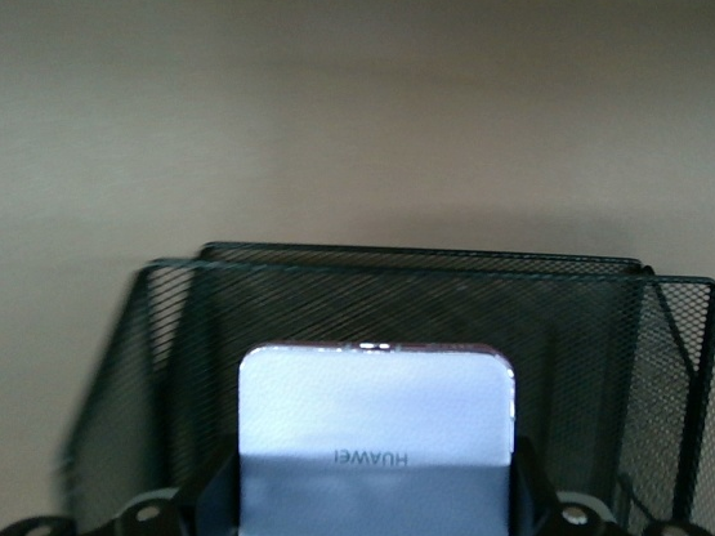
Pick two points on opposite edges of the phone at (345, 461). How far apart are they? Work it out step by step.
Real size ≈ 7.4 cm
Edges: (240, 461), (512, 461)
Size in pixels = 512 - 240 = 272 px
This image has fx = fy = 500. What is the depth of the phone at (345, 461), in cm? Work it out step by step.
Depth = focal length * real size / size in pixels = 500 * 7.4 / 272 = 13.6 cm
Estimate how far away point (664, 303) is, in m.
0.260
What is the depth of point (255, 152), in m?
0.256
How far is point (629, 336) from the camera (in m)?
0.293
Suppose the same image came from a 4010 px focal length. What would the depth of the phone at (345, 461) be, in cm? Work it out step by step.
Depth = focal length * real size / size in pixels = 4010 * 7.4 / 272 = 109.1 cm
